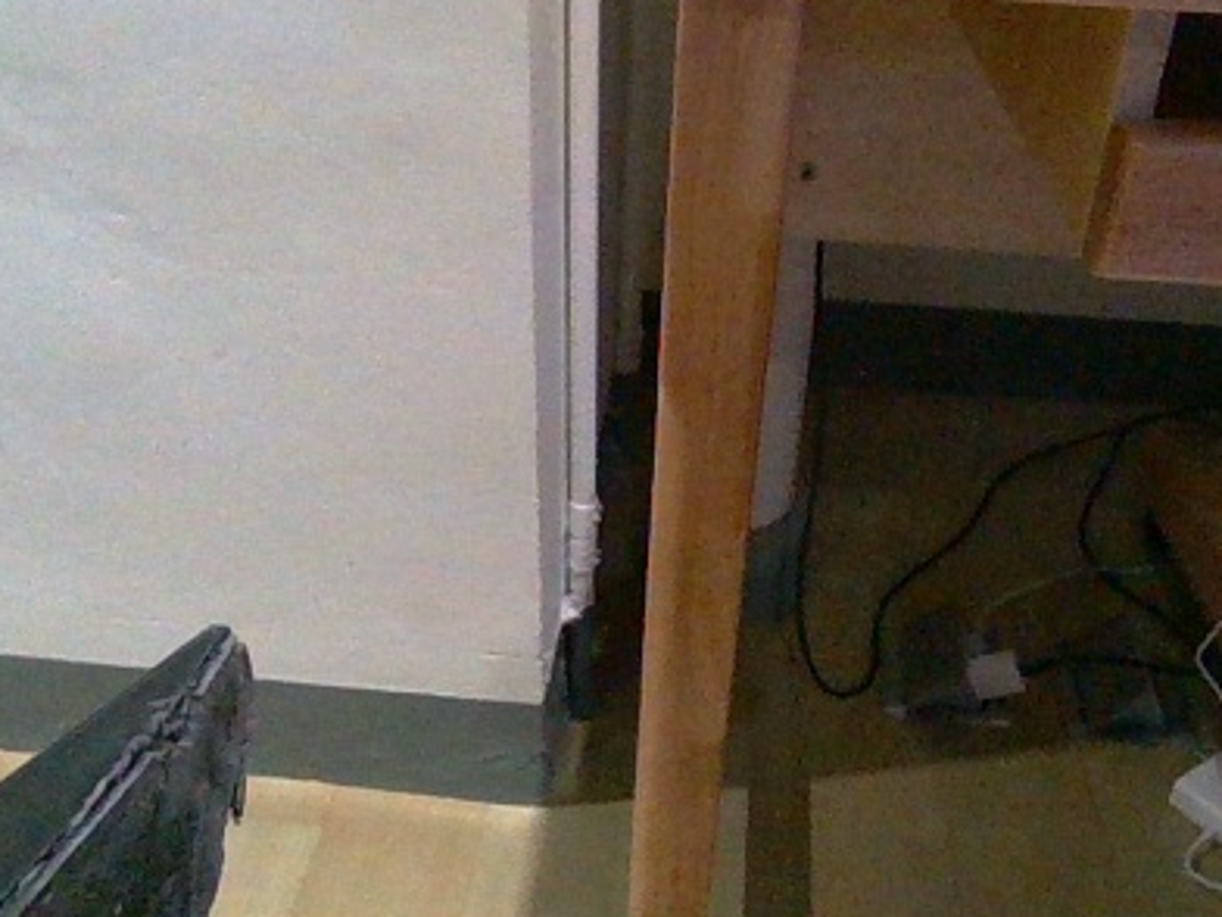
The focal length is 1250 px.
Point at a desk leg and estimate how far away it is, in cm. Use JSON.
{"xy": [740, 32], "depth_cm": 37.6}
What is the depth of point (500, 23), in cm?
68.4
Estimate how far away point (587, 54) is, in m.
0.728
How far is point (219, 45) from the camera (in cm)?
69.4
